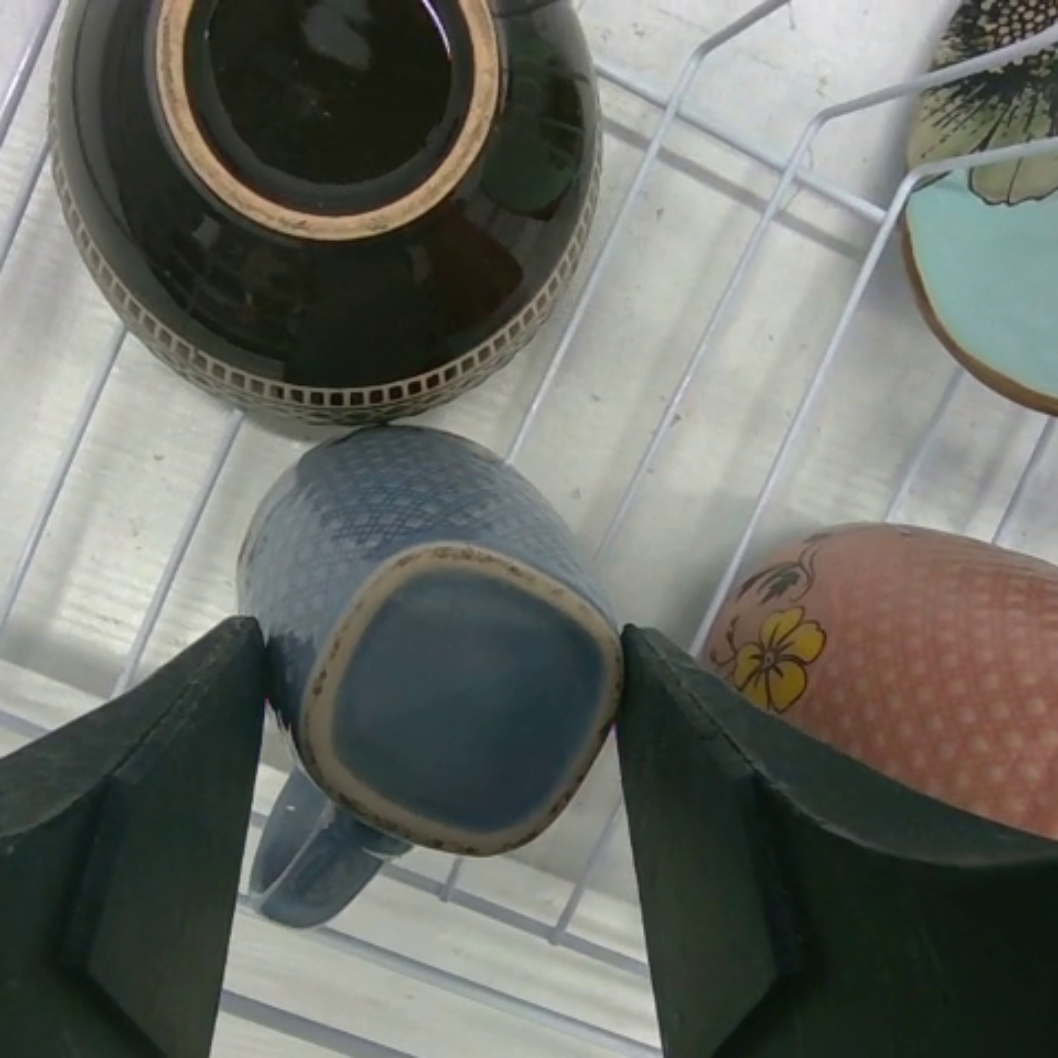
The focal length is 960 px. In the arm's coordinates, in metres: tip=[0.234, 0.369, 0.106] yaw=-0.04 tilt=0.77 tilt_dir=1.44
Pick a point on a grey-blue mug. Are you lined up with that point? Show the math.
Grey-blue mug: at (413, 583)
Going straight down, the gripper lands at: (436, 645)
Offset right in the picture ≈ -0.006 m
Offset up in the picture ≈ 0.013 m
Picture right, in the arm's axes = (cos(yaw), sin(yaw)) = (cos(-0.04), sin(-0.04)) = (0.999, -0.040)
Picture up, in the arm's axes = (-sin(yaw), cos(yaw)) = (0.040, 0.999)
Move = offset right * picture right + offset up * picture up = -0.006 * (0.999, -0.040) + 0.013 * (0.040, 0.999) = (-0.005, 0.013) m
Goal = tip + move = (0.234, 0.369) + (-0.005, 0.013) = (0.229, 0.382) m
Length of the move = sqrt((-0.005)^2 + 0.013^2) = 0.014 m
Lined up (within 0.02 m)? 0.014 < 0.02, so yes
